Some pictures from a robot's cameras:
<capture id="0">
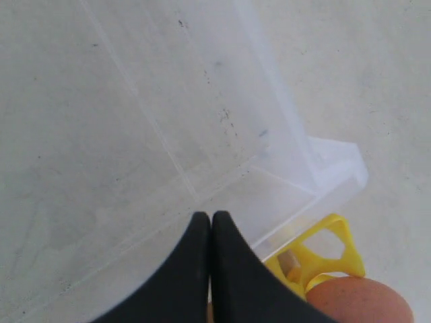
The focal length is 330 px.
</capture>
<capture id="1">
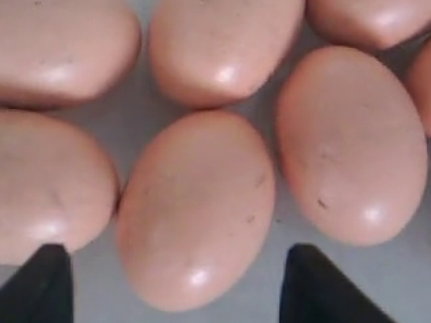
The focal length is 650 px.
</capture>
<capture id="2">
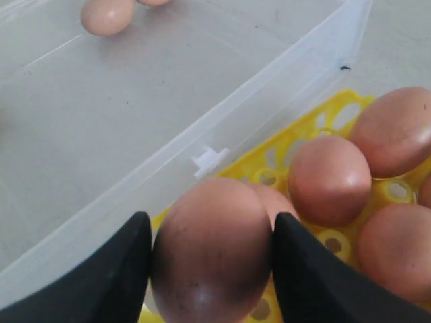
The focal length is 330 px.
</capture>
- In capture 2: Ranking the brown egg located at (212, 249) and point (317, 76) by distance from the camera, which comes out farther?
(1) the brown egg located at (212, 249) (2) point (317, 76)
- 2
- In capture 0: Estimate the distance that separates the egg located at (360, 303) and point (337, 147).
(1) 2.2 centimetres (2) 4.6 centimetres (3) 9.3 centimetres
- 3
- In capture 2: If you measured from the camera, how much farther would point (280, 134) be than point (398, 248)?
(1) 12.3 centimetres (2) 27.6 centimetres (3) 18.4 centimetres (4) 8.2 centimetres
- 4
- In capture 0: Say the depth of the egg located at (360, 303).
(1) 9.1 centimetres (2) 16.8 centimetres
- 2
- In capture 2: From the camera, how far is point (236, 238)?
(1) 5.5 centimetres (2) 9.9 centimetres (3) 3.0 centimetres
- 2
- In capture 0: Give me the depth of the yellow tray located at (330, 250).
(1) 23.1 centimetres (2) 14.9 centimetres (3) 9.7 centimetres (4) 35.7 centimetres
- 1
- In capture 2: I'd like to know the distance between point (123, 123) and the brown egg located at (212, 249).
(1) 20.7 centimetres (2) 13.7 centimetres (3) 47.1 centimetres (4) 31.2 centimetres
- 1
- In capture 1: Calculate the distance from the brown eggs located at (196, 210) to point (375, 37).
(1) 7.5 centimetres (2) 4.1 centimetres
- 1
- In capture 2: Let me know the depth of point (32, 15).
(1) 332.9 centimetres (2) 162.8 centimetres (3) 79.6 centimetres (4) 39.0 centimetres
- 4
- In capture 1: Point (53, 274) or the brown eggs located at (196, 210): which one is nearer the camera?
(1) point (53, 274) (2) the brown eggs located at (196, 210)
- 1
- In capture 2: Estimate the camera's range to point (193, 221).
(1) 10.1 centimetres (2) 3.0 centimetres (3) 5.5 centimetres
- 1
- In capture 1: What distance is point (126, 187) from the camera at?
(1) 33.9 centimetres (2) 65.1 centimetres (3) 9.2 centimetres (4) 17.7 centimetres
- 4
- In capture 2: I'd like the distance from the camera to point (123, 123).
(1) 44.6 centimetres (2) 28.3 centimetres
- 2
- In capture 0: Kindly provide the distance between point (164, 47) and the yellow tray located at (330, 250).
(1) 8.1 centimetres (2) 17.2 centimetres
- 2
